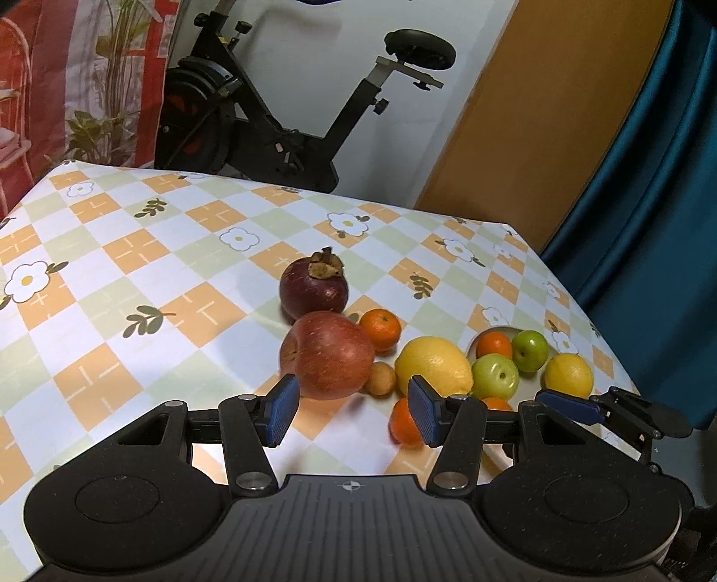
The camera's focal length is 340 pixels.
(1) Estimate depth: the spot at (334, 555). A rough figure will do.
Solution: Depth: 39 mm.
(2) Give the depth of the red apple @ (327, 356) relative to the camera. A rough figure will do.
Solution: 202 mm from the camera.
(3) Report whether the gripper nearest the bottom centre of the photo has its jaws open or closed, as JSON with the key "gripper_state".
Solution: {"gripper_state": "open"}
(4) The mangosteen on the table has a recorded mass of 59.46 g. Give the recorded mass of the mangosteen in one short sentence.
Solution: The mangosteen's recorded mass is 59.46 g.
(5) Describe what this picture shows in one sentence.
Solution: A black robot gripper with blue fingertips reaches over a table with a checked, floral cloth and various fruits on it, with an exercise bike and a teal curtain in the background.
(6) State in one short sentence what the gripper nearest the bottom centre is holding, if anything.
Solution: It isn't holding anything.
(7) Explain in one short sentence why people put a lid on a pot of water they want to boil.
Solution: A lid keeps the heat in, so the water boils sooner.
